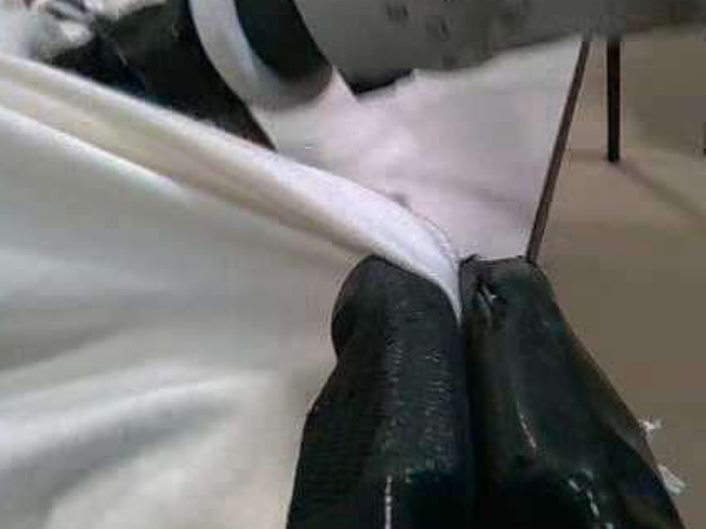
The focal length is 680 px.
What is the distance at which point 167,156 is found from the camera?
110 mm

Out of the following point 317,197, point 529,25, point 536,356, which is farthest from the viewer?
point 529,25

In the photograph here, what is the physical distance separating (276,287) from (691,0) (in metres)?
0.127

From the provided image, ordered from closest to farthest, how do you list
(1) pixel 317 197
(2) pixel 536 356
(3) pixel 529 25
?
(2) pixel 536 356 → (1) pixel 317 197 → (3) pixel 529 25

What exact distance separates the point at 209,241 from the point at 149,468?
0.039 m

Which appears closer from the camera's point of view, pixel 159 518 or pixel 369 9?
pixel 159 518

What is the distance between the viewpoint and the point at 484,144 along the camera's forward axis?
1.050 feet

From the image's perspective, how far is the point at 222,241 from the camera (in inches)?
4.37

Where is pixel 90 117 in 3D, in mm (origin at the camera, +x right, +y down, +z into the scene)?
(-43, -24, 114)

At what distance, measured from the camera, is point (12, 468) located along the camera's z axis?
0.406 feet

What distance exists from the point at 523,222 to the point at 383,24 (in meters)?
0.118

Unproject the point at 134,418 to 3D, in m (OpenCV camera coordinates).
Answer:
(-0.037, 0.026, 0.120)

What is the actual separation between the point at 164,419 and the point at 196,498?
1.4 cm

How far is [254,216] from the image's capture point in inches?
4.14

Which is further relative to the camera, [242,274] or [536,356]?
[242,274]

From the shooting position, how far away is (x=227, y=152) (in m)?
0.104

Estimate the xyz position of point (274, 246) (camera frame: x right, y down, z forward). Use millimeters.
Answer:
(-12, -3, 106)

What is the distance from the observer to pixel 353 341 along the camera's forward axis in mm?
75

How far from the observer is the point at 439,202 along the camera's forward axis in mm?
298

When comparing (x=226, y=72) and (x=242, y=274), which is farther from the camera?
(x=226, y=72)

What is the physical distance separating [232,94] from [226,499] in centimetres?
15.3

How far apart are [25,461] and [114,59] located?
0.151m

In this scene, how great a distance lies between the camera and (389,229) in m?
0.093
